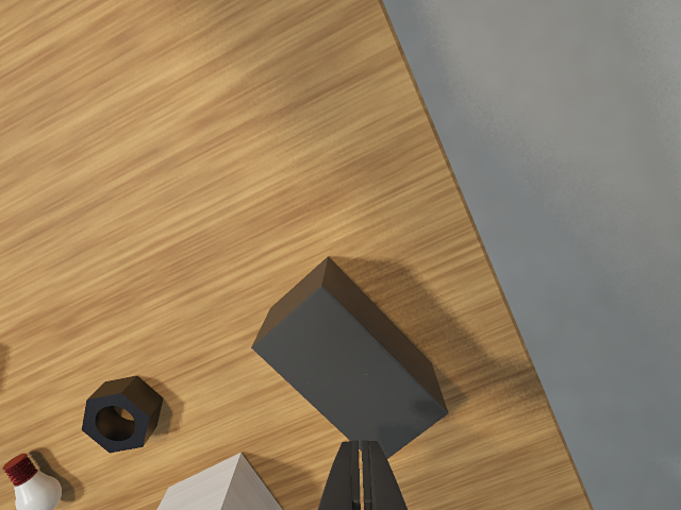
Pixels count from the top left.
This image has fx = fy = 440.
Q1. How far is the box at (350, 361) from where the picture was taken in centimeters? Roughly is fine.
A1. 18

Q2. Give me the direct distance from the nut at (116, 425) to the bulb at (32, 485). Use centimeters. Roughly is fine.
A2. 6

Q3. State how much farther from the camera the bulb at (32, 485) is than the spot at pixel (70, 13). Use centimeters. Roughly is fine.
A3. 5

